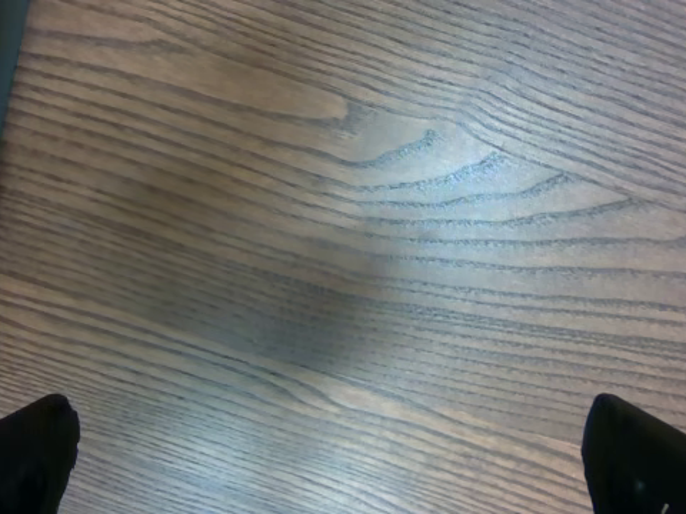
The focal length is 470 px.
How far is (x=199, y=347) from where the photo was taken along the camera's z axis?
215 millimetres

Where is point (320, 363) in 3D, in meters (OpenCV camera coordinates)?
(-0.011, 0.050, 0.219)

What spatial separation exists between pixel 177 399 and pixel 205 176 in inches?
4.22

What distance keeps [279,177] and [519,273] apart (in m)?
0.117

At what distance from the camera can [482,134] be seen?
0.204 m

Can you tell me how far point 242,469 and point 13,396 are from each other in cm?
11.7

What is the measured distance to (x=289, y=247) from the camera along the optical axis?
8.23 inches

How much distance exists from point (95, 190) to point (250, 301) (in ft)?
0.280

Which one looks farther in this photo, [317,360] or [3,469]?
[317,360]

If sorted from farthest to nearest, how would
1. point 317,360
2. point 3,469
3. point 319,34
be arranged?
point 317,360, point 319,34, point 3,469

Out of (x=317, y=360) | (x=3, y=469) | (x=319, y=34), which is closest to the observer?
(x=3, y=469)

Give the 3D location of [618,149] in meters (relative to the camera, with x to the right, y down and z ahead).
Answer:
(0.120, -0.047, 0.208)

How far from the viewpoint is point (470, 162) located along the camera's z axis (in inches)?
8.11

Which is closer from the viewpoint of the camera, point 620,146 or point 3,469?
point 3,469

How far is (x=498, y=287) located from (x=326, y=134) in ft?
0.342

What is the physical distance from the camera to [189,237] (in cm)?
20.6

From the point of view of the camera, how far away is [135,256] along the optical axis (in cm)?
20.7

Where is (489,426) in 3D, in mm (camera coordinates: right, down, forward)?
(71, 82, 228)

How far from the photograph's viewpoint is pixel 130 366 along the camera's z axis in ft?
0.707

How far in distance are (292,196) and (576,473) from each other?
19.6cm

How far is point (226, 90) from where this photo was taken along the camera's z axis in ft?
0.645

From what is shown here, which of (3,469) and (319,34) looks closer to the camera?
(3,469)

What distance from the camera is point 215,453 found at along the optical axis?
0.739 feet
